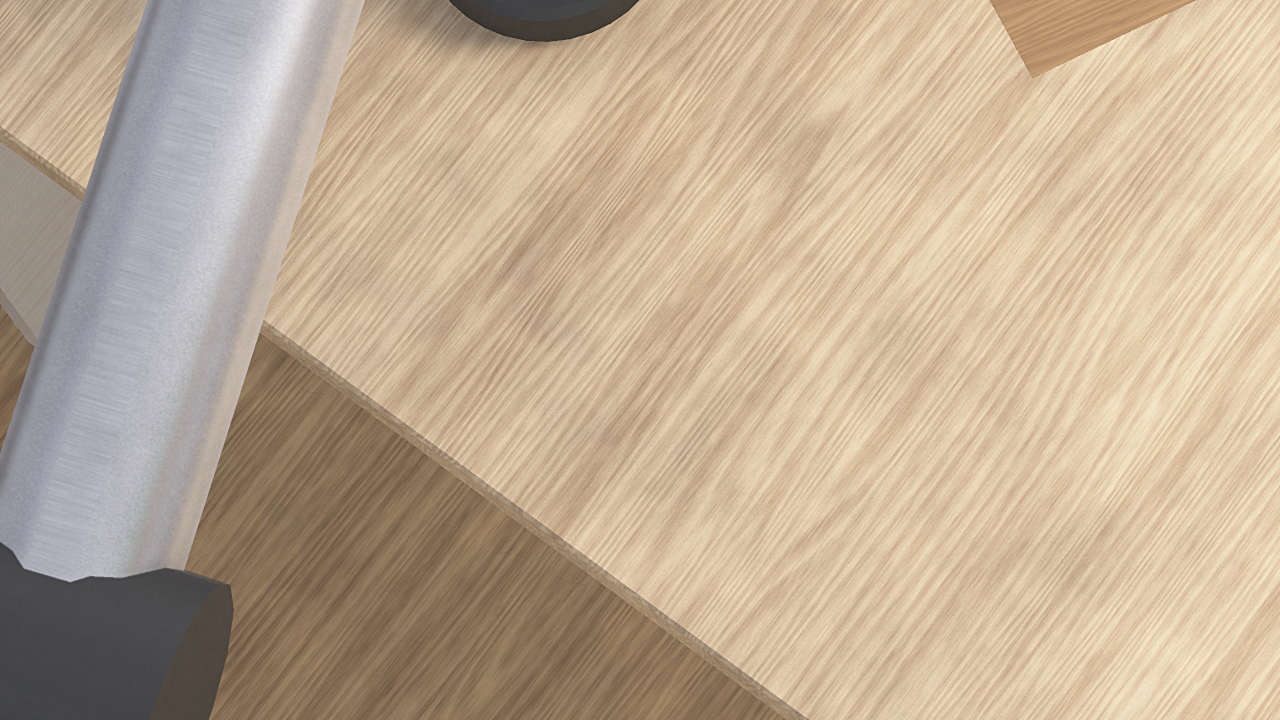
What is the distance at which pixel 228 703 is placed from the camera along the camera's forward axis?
7.354 ft

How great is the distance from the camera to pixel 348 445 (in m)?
2.280

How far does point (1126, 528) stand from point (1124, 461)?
0.098 feet

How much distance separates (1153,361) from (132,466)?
620 millimetres

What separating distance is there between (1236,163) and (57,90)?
53.1 centimetres

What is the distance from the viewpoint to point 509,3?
1654 mm

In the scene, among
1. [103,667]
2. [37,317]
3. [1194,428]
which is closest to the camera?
[103,667]

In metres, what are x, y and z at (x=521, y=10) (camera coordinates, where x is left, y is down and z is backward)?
(0.053, -0.155, -1.654)

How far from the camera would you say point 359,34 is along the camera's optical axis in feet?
5.545

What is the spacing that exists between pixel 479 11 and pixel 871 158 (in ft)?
0.613

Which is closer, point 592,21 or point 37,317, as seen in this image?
point 592,21

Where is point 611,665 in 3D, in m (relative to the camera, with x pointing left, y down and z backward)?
(0.017, 0.183, -2.239)

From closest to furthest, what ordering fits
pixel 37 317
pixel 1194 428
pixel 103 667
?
pixel 103 667 < pixel 1194 428 < pixel 37 317

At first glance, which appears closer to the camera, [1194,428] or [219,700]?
[1194,428]

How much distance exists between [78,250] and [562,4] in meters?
0.521

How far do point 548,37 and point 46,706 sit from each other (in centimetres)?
61.9

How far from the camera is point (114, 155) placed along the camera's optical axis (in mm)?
1167

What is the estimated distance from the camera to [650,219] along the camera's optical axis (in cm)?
166.2

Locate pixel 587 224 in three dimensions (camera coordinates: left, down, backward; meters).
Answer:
(0.023, -0.060, -1.662)

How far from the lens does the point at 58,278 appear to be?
117.2 centimetres

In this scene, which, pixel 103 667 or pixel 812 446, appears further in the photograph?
pixel 812 446

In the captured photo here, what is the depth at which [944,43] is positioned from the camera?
5.506ft

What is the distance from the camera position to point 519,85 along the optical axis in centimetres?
168.1
